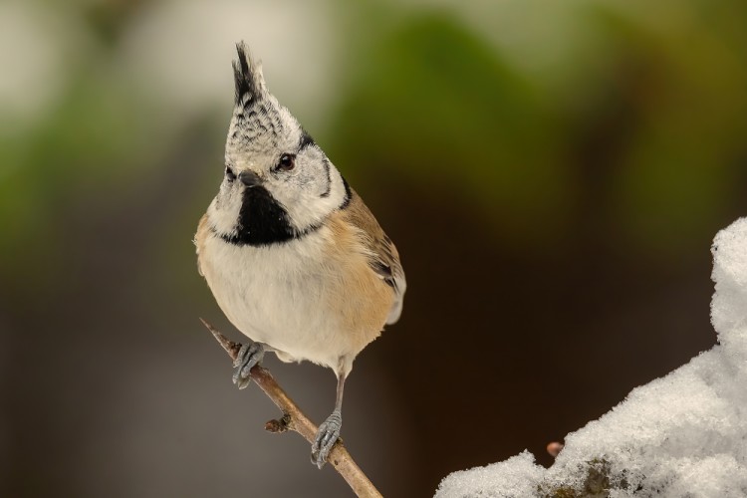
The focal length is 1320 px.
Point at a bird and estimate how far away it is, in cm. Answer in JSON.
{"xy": [293, 248], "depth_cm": 30.9}
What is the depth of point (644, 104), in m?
0.40
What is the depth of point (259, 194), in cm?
30.0
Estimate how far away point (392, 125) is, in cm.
38.0
